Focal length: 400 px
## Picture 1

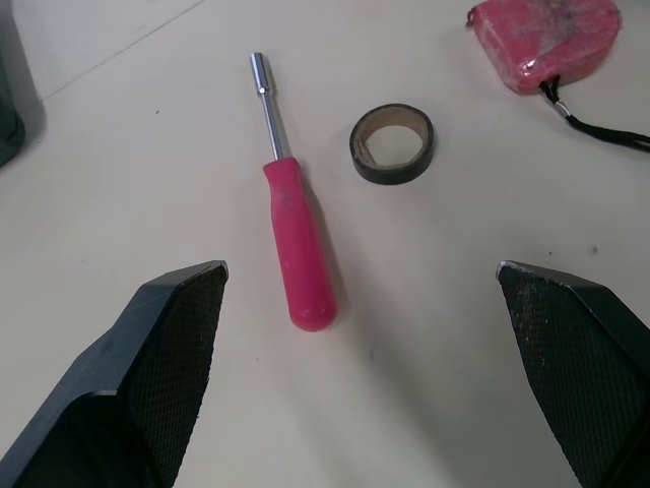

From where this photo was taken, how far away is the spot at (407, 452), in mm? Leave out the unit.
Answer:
152
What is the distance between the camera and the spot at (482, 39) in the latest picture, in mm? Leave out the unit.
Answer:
217
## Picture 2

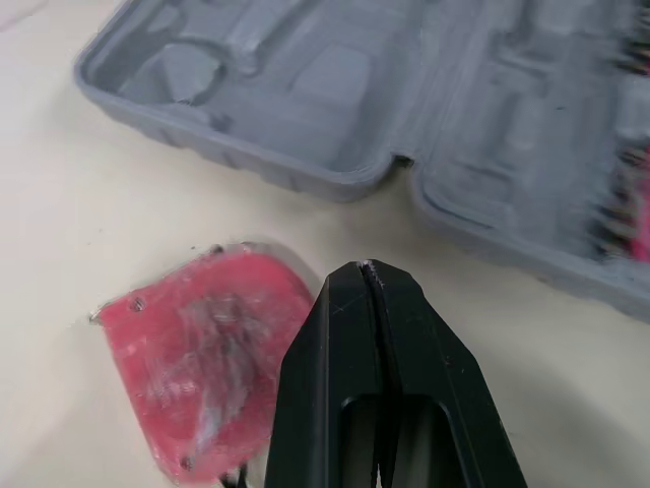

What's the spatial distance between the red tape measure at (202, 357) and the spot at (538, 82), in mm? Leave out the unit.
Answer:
160
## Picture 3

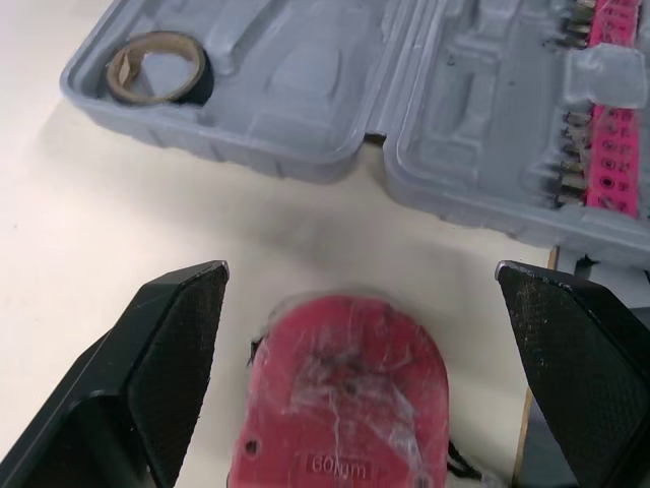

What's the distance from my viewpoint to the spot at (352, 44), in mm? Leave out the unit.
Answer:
180
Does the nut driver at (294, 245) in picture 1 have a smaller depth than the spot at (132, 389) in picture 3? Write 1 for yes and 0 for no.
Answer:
0
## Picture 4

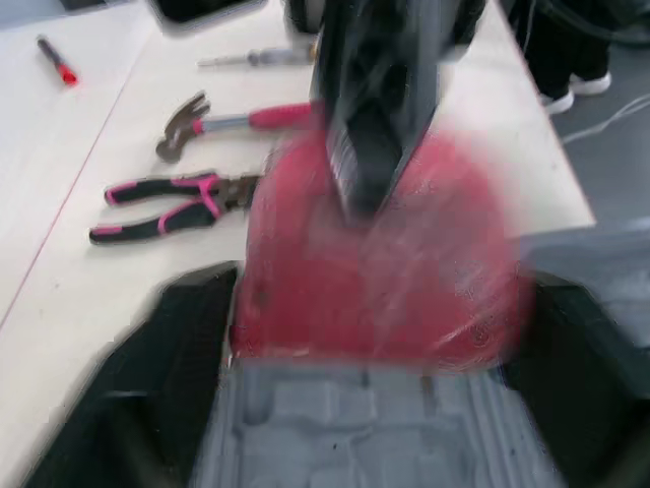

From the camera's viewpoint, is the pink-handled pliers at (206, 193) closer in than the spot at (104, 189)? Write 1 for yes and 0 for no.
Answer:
1
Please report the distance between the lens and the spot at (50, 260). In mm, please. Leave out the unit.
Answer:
304
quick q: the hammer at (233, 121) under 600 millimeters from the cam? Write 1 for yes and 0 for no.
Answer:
1
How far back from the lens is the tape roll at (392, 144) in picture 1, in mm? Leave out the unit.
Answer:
211
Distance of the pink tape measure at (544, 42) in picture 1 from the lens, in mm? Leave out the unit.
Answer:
201
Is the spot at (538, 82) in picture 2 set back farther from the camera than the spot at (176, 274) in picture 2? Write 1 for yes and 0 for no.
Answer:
1
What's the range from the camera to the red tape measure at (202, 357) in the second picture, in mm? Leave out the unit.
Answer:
111
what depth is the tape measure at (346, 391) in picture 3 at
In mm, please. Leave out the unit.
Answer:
100
